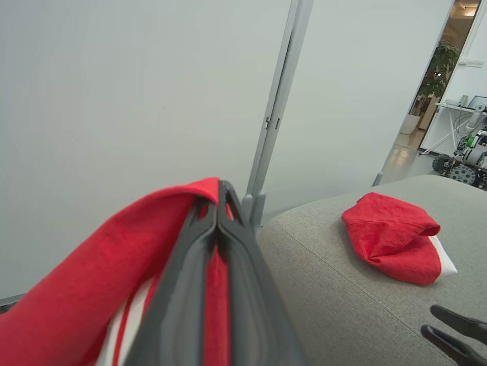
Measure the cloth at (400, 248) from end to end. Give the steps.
Actual size: about 16.2 cm
Edges: (380, 194), (414, 283)
Size in the image = sqrt((414 - 380)^2 + (283 - 194)^2) = 95 px
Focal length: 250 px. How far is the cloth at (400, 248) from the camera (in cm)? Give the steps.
Distance = focal length * actual size / size in the image = 250 * 16.2 / 95 = 42.6 cm
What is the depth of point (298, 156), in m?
0.913
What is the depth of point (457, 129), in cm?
306.7
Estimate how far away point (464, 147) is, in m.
2.444
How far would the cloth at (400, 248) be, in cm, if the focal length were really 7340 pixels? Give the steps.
Distance = focal length * actual size / size in the image = 7340 * 16.2 / 95 = 1251.7 cm
